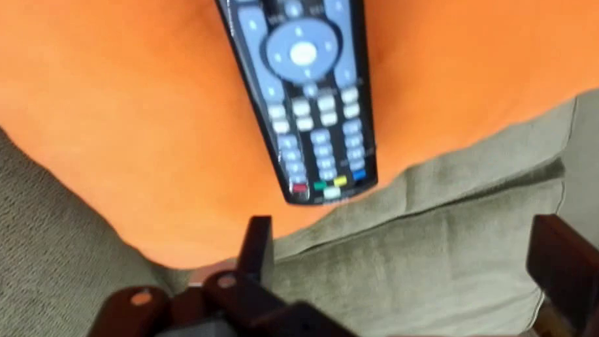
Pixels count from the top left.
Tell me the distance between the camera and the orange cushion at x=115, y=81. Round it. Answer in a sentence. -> The camera's distance to the orange cushion at x=115, y=81 comes out to 20 centimetres.
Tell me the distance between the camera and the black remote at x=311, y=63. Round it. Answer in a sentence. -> The camera's distance to the black remote at x=311, y=63 comes out to 17 centimetres.
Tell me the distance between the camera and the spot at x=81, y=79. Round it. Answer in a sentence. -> The camera's distance to the spot at x=81, y=79 comes out to 20 centimetres.
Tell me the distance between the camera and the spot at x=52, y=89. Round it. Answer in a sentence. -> The camera's distance to the spot at x=52, y=89 comes out to 20 centimetres.
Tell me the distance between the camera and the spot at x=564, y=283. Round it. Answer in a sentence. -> The camera's distance to the spot at x=564, y=283 comes out to 14 centimetres.
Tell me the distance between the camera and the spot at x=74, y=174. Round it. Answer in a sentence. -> The camera's distance to the spot at x=74, y=174 comes out to 24 centimetres.
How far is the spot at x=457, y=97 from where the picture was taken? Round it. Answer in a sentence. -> The camera sees the spot at x=457, y=97 at a depth of 25 centimetres.
